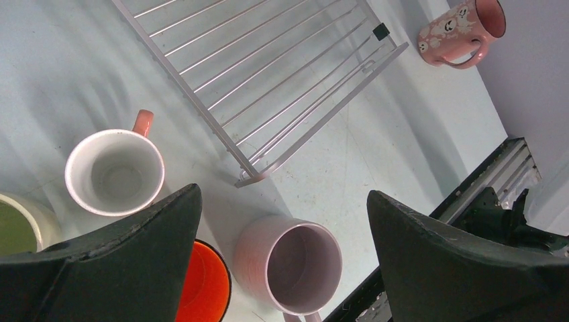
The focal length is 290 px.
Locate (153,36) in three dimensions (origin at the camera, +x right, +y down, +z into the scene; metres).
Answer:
(-0.157, -0.149, 0.341)

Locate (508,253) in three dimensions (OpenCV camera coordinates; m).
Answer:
(0.053, 0.022, 0.068)

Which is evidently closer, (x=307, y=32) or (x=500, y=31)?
(x=307, y=32)

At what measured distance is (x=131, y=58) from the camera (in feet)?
1.066

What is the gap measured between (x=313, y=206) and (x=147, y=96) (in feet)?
0.820

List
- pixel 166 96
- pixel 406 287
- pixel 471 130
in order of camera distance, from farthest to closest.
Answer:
pixel 471 130, pixel 166 96, pixel 406 287

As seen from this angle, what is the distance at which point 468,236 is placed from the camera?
0.286 ft

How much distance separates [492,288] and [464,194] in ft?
1.940

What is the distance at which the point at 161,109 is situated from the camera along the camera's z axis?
0.331m

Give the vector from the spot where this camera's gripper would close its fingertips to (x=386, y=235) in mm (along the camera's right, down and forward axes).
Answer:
(43, 13, -30)

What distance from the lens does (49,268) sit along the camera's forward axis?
5.5 centimetres

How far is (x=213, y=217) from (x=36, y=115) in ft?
0.661

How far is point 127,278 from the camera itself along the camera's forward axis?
0.268 ft

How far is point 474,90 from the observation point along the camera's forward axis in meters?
0.634

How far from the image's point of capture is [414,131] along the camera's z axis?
0.522 meters

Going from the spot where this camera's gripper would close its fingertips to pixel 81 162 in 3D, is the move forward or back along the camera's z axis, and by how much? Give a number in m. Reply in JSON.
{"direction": "forward", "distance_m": 0.073}

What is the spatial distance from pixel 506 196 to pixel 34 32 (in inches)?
32.74

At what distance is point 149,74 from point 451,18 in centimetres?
50.2

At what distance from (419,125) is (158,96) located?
443mm

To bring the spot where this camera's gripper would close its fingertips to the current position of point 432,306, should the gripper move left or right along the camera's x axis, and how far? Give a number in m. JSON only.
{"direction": "right", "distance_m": 0.044}

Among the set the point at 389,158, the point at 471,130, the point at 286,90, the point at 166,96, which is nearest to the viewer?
the point at 166,96

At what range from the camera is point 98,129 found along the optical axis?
0.982 feet

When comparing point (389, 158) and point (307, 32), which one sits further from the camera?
point (389, 158)

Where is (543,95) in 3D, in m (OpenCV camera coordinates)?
(0.561, -0.145, 0.622)

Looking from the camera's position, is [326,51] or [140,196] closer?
[140,196]

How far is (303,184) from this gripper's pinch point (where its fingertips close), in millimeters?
253

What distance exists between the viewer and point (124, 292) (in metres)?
0.080
